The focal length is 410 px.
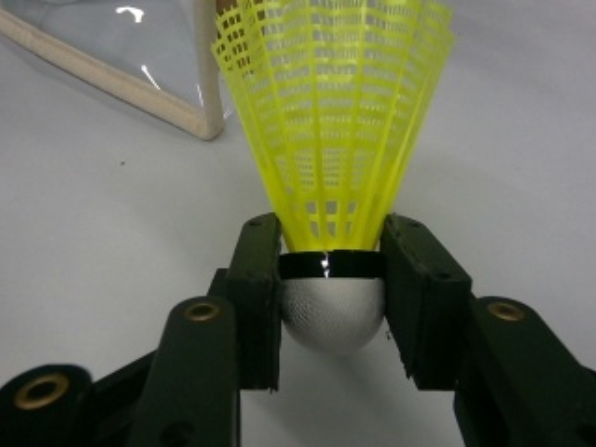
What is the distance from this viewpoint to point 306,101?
2.90 inches

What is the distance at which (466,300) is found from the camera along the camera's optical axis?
7.0 centimetres

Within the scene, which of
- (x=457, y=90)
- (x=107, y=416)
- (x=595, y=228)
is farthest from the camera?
(x=457, y=90)

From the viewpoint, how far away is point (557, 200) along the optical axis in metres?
0.15

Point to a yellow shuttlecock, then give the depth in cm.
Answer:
(332, 103), 7.3 cm

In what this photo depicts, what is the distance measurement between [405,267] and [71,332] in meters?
0.11

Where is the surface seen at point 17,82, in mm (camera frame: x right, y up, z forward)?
(-136, 68, 194)

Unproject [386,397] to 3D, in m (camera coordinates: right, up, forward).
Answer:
(0.026, -0.051, 0.119)

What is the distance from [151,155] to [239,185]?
4.1 centimetres

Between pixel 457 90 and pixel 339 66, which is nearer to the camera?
pixel 339 66

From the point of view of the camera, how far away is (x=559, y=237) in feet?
0.47

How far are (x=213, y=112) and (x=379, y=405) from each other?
0.399ft

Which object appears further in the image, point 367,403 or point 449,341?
point 367,403

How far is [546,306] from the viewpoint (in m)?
0.13

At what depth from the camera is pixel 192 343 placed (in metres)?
0.06

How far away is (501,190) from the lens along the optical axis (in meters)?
0.15

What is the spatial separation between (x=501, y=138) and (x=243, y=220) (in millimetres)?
111

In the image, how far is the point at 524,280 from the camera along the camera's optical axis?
136mm
